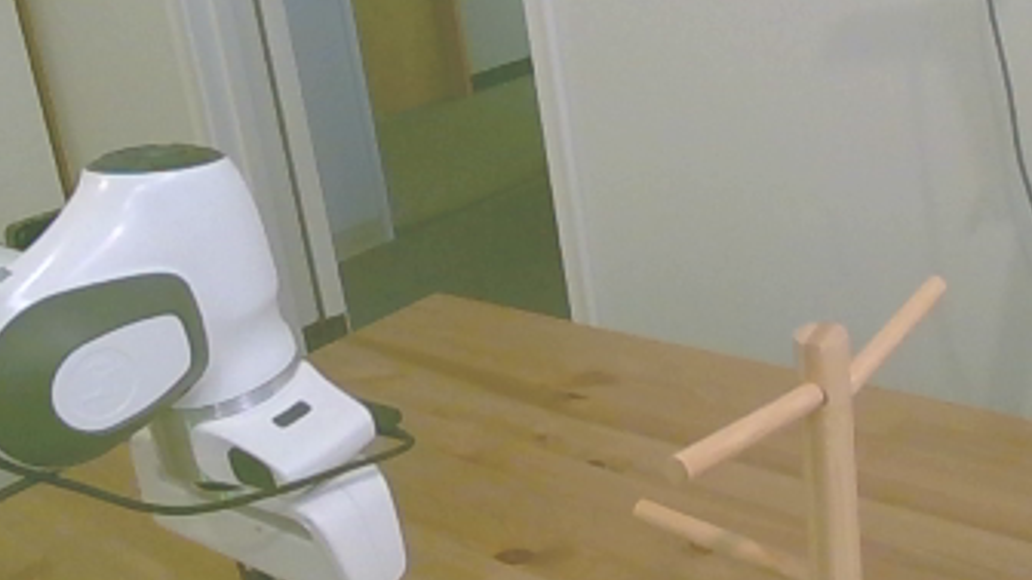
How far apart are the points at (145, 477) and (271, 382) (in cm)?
15.0
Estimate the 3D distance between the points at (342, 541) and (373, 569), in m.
0.028
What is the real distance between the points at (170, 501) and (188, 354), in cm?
18.2
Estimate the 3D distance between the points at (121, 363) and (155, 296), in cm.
3.5
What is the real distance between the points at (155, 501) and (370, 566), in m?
0.180
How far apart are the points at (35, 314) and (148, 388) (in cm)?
6.3
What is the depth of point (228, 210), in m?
0.623
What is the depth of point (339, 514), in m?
0.629
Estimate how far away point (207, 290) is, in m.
0.616
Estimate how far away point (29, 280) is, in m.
0.561
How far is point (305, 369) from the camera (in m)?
0.681
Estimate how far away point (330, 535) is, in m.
0.625
